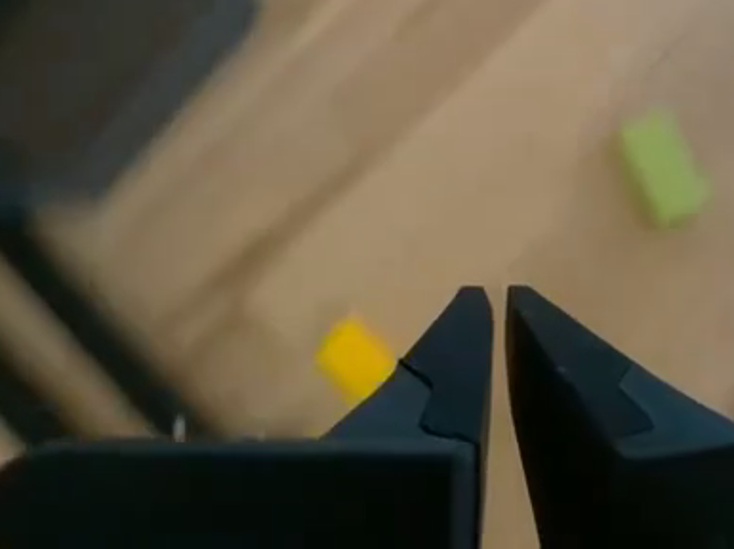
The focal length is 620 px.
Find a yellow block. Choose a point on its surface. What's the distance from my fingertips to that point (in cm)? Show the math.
Where the fingertips would meet: at (487, 320), depth ≈ 11.0 cm
Yellow block: at (355, 359), depth ≈ 34.0 cm
Forward = object depth - fingertip depth = 34.0 - 11.0 = 23.0 cm
Right of the fingertips ≈ -5.1 cm
Down from the fingertips ≈ 6.2 cm
Total distance = √(forward² + right² + down²) = √(23.0² + (-5.1)² + 6.2²) = 24.4 cm
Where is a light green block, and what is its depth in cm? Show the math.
Position in the image: (664, 170)
Edge pixels: (638, 119), (688, 218)
Apparent size = √((688 - 638)² + (218 - 119)²) = 111 px
Physical size ≈ 6.3 cm
Distance = focal length × physical size / apparent size = 620 × 6.3 / 111 = 35.2 cm
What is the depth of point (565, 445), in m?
0.067
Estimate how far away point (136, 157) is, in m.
0.357
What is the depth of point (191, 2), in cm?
37.4
